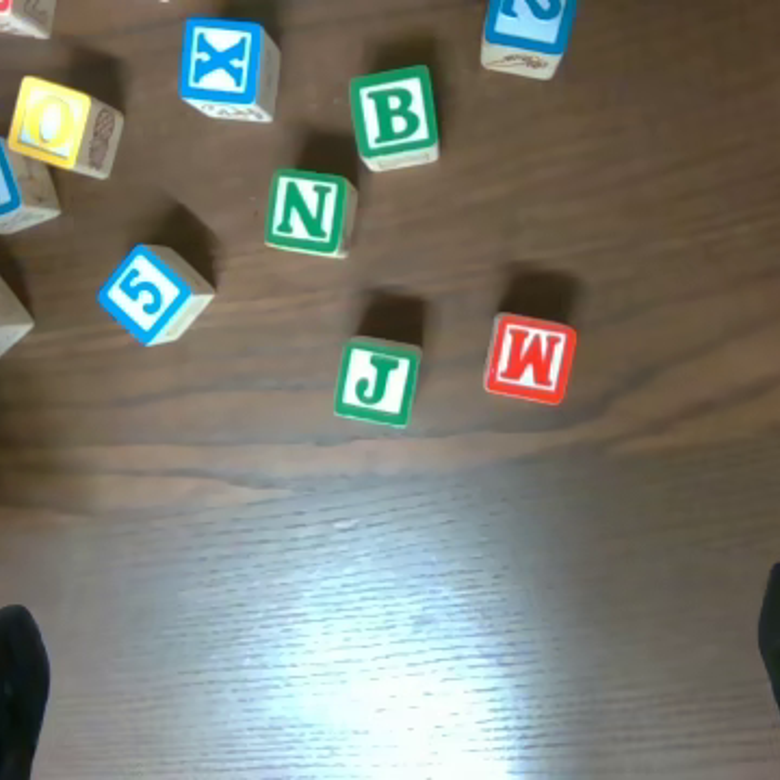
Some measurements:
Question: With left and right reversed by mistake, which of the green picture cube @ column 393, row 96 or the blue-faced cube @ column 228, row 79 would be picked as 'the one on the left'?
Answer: the green picture cube

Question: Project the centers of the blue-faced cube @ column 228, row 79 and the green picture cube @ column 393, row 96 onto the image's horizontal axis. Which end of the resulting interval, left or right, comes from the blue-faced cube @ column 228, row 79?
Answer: left

